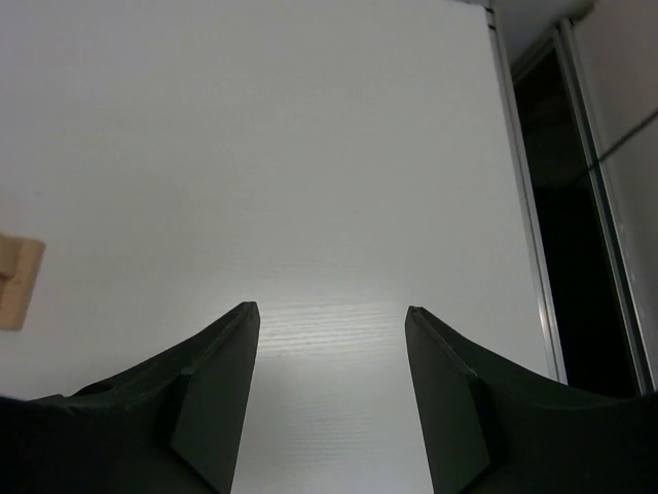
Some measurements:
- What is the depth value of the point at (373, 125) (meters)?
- about 0.460 m
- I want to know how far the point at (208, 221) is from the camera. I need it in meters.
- about 0.388 m
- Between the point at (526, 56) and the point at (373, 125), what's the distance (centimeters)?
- about 46.6 cm
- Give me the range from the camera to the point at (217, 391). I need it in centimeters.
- about 9.4 cm
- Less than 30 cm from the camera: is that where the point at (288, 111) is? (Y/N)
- N
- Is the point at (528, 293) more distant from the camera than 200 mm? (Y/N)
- Y
